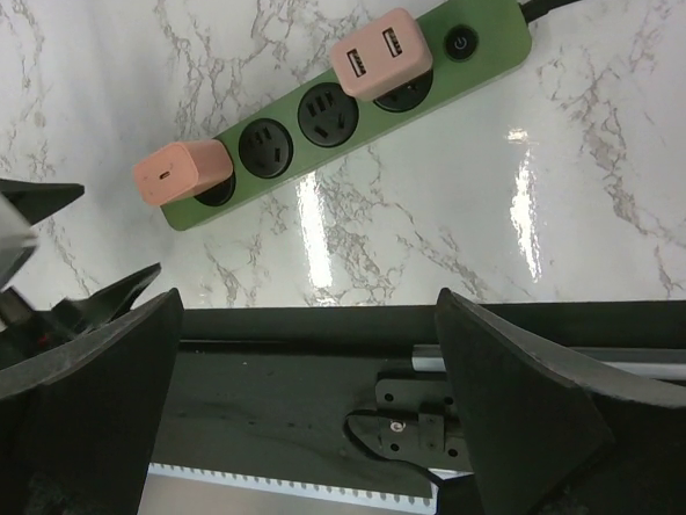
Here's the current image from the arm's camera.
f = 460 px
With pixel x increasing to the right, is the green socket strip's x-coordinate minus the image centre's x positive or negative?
Positive

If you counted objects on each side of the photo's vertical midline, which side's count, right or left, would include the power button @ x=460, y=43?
Right

